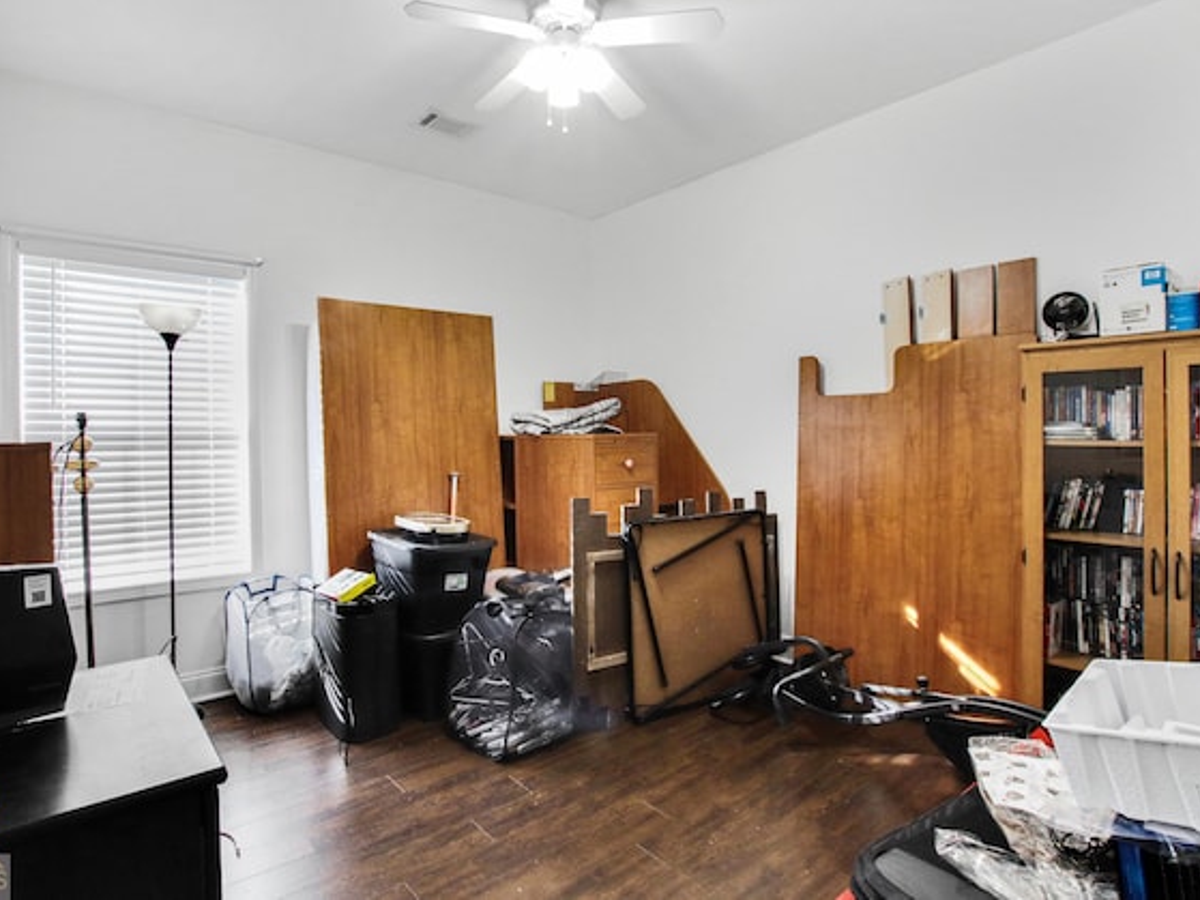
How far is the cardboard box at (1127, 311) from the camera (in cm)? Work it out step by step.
Opposite edges: (1097, 311), (1166, 311)
True size: about 24.1 cm
Size in pixels = 1166 - 1097 = 69 px
Focal length: about 670 px
Distance = focal length * true size / size in pixels = 670 * 24.1 / 69 = 234.0 cm
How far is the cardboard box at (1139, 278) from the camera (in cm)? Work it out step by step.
Opposite edges: (1102, 274), (1169, 277)
True size: about 23.3 cm
Size in pixels = sqrt((1169 - 1102)^2 + (277 - 274)^2) = 67 px
Distance = focal length * true size / size in pixels = 670 * 23.3 / 67 = 233.0 cm
